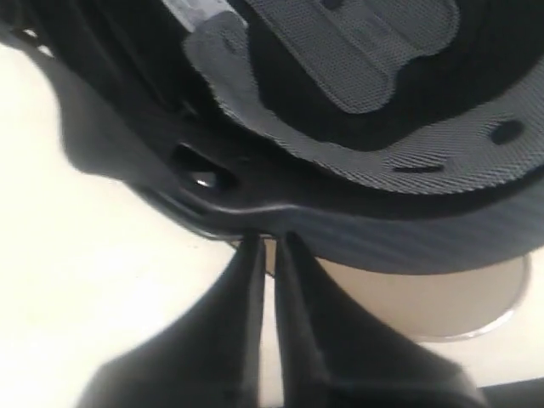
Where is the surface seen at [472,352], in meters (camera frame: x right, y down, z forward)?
(0.128, 0.106, 0.268)

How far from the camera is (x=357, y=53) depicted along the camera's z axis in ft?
0.772

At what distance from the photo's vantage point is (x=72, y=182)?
0.271m

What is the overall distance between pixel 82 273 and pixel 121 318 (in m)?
0.039

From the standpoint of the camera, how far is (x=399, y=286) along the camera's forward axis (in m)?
0.268

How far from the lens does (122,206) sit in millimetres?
271

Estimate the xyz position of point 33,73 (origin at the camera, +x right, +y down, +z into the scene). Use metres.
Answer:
(-0.149, -0.070, 0.266)

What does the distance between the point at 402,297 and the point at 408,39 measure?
0.157 metres

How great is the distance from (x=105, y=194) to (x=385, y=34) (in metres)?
0.196

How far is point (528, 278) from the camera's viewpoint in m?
0.266

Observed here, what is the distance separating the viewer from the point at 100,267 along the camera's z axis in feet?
0.893

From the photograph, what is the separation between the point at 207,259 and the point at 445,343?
0.161 meters

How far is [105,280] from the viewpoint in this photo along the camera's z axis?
0.272 metres

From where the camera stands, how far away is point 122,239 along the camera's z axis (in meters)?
0.272

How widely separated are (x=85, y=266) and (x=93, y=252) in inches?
0.43

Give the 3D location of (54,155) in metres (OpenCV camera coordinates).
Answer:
(-0.138, -0.019, 0.270)

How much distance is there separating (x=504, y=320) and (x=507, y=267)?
0.110 feet

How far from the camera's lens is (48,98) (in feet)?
0.877
